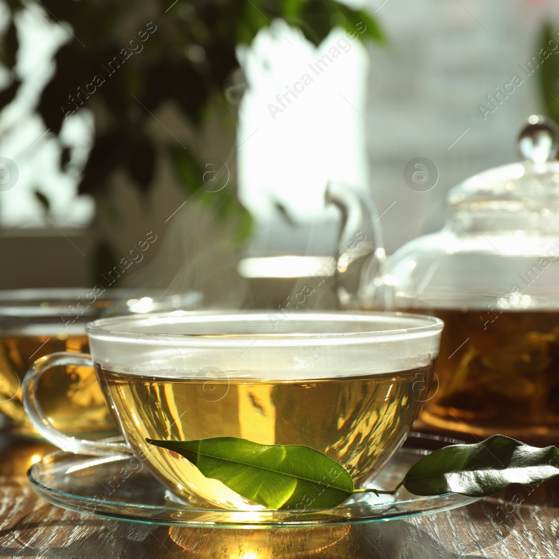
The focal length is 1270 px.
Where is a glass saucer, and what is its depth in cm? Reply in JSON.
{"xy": [152, 504], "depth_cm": 38.1}
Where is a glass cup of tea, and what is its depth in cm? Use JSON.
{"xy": [251, 388], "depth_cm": 36.7}
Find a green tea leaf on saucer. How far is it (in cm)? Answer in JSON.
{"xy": [491, 469], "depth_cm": 35.9}
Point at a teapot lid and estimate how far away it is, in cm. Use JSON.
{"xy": [540, 177], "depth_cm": 54.7}
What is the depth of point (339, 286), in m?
0.539
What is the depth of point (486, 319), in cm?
50.1
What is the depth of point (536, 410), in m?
0.500
